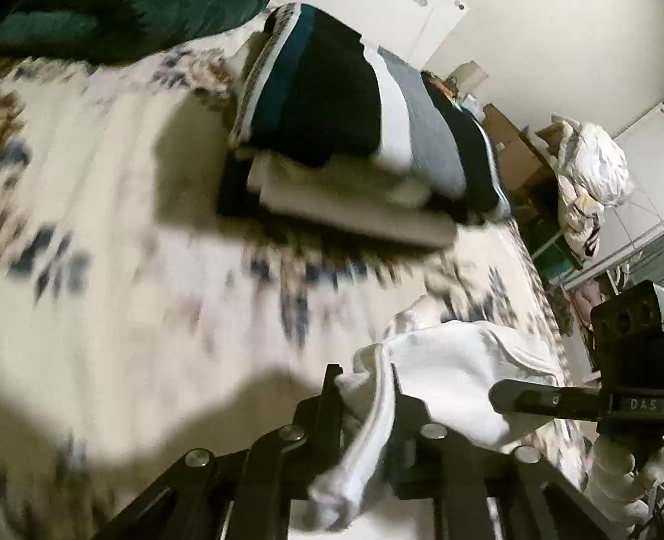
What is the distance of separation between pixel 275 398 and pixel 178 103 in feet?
1.239

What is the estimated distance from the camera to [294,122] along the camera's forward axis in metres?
0.200

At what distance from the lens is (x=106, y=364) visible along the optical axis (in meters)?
0.170

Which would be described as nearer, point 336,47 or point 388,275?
point 336,47

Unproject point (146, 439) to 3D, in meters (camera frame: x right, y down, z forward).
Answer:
(-0.131, 0.113, 0.160)

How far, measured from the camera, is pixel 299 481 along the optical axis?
2.55 inches

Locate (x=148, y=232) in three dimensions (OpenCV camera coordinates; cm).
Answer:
(-16.3, -3.5, 23.7)

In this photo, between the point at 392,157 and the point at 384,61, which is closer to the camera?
the point at 392,157

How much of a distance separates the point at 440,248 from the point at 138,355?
360 mm

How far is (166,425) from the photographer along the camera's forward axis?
17.2 cm

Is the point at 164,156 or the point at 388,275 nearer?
the point at 164,156

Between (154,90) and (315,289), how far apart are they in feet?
1.172

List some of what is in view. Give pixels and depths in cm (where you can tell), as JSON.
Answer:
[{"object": "floral bedspread", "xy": [102, 252], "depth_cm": 20.5}, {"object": "white garment", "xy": [453, 378]}]

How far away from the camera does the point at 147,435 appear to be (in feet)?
0.530

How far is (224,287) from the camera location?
0.252 m

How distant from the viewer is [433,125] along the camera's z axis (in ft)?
0.937

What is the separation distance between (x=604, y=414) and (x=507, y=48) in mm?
1911

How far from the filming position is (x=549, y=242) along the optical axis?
4.658ft
